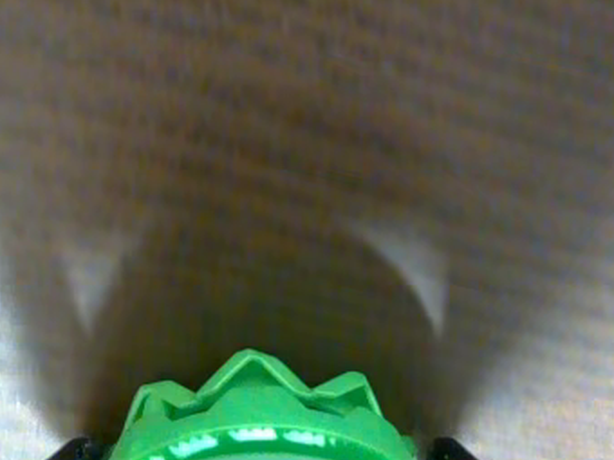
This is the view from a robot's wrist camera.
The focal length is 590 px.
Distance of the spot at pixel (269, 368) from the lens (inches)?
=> 3.0
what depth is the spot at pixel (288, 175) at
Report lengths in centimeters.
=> 7.3
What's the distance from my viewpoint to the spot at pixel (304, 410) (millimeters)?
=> 71
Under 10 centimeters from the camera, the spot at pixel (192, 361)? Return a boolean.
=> true
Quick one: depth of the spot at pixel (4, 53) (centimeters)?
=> 6.3
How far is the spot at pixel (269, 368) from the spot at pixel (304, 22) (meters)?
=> 0.043
